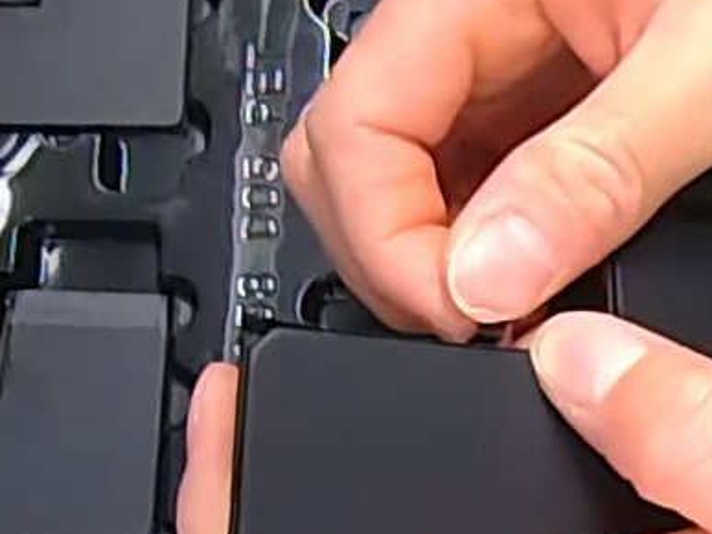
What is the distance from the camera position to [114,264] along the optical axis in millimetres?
272

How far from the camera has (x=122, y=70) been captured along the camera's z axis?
0.910ft

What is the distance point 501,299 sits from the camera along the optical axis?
0.528 ft

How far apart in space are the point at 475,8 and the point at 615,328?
0.170 feet

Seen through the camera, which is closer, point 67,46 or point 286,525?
point 286,525

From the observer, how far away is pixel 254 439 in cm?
14.8

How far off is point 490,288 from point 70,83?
6.09 inches

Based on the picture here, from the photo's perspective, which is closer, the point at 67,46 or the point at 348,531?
the point at 348,531

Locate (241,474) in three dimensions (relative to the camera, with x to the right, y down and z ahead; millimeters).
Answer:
(-15, 27, 146)

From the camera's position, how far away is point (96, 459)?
0.851ft

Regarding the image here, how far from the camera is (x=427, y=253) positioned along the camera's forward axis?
0.546 ft

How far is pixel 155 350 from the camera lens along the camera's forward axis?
26.4cm

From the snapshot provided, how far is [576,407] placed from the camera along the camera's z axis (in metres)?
0.157

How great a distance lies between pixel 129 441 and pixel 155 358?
0.79 inches

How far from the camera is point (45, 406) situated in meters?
0.262

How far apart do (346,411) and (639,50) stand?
0.232 ft

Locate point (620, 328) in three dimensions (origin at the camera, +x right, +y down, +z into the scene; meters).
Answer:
(0.039, 0.009, 0.160)

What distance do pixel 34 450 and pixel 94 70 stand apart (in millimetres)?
93

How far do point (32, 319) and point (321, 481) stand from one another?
0.457 feet

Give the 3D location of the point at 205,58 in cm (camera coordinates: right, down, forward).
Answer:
(-3.7, -5.2, 27.6)

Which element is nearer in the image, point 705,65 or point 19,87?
point 705,65
